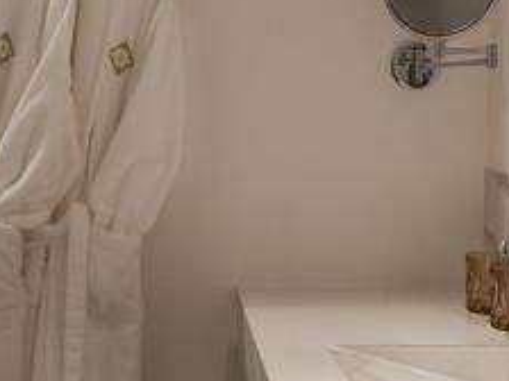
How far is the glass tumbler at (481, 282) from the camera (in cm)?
146.0
